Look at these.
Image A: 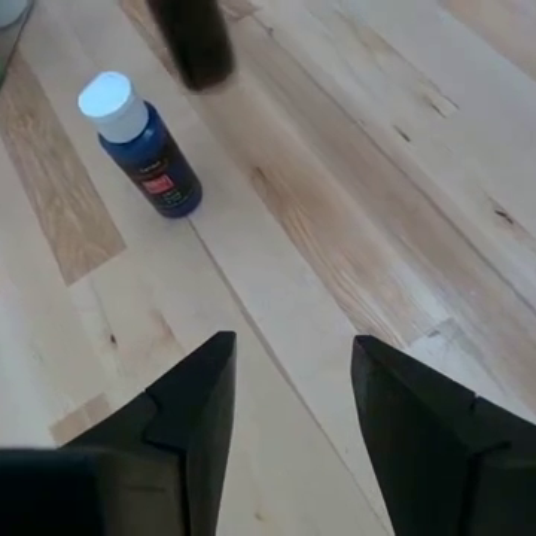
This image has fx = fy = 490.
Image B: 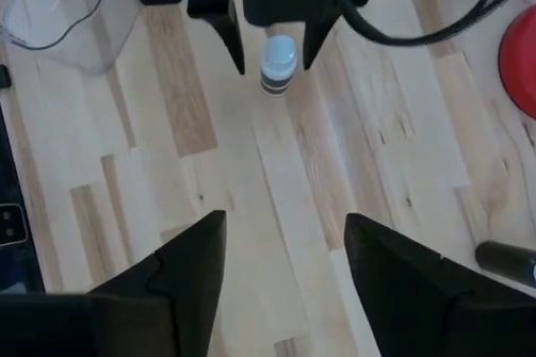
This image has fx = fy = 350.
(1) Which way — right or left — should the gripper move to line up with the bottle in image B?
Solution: Right
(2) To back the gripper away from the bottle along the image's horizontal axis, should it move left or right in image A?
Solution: Right
